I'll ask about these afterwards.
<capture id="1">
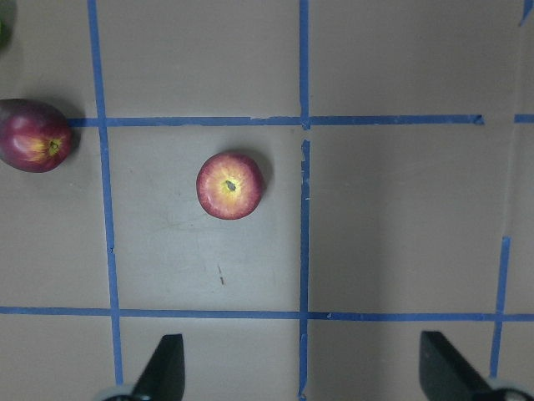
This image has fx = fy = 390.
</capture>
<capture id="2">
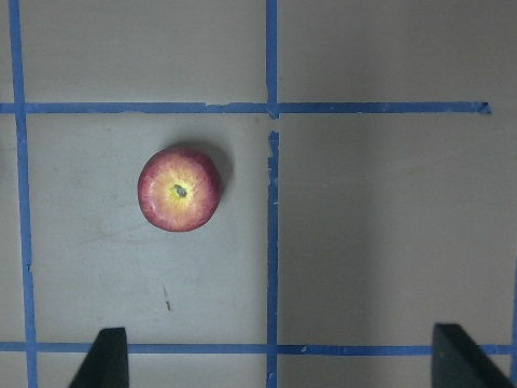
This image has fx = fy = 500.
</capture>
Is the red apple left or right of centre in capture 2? left
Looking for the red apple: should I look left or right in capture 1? left
